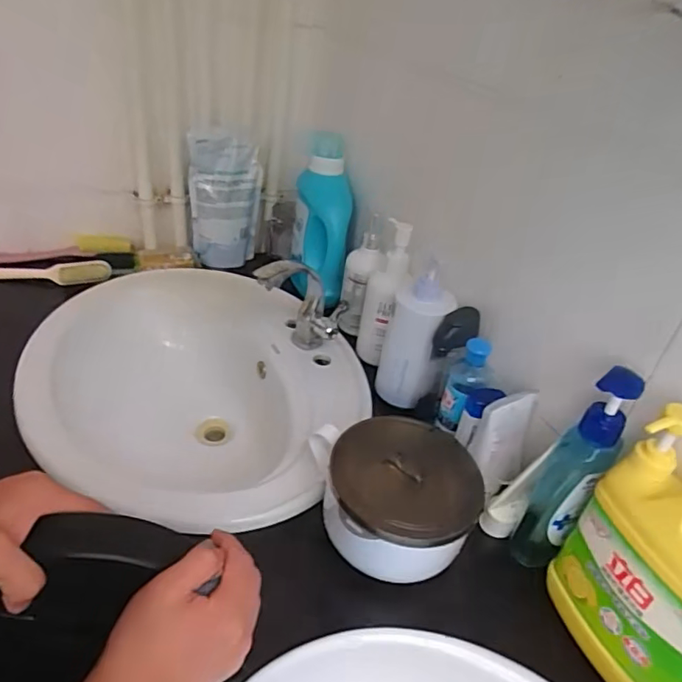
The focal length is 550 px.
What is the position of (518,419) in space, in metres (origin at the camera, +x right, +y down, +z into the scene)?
(0.193, 0.085, 0.593)

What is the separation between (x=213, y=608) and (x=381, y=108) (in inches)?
29.11

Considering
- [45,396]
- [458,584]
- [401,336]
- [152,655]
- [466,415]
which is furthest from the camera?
[45,396]

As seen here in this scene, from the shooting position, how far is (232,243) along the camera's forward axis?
1.01m

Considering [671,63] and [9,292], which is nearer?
[671,63]

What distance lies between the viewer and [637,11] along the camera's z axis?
0.45 meters

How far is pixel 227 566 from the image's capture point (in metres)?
0.38

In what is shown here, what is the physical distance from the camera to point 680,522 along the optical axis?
1.339 feet

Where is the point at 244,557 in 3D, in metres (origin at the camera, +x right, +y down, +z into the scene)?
(-0.069, 0.154, 0.388)

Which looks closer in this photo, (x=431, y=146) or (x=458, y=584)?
(x=458, y=584)

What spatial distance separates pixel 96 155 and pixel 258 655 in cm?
93.2

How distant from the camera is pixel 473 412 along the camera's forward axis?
0.61 meters

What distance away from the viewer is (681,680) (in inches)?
16.74

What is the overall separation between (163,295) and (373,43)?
499 millimetres

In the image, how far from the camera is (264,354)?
2.765ft

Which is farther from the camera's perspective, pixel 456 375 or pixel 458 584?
pixel 456 375

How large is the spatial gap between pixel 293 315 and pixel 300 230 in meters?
0.15

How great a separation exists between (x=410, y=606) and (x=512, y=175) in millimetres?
660

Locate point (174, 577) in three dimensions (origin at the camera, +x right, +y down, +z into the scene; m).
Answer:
(-0.107, 0.153, 0.353)

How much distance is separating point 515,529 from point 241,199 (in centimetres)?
71.1

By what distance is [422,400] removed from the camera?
0.75 metres

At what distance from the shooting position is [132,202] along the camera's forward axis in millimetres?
1016

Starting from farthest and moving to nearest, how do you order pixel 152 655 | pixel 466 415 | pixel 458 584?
pixel 466 415, pixel 458 584, pixel 152 655
